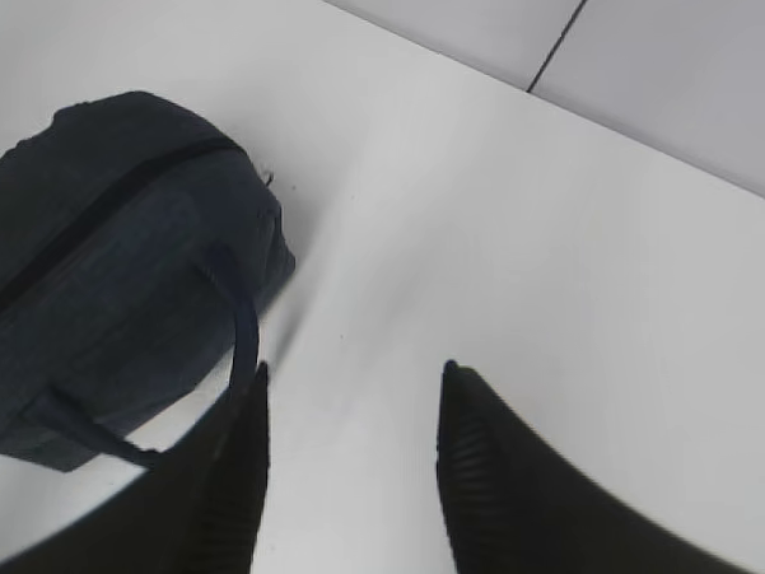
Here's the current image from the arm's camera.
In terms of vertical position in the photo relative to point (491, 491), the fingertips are further up.
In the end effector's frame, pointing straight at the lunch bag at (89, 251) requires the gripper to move down.
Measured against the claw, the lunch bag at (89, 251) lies left.
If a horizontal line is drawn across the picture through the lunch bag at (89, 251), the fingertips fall below it.
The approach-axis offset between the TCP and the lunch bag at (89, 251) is 7.8 in.
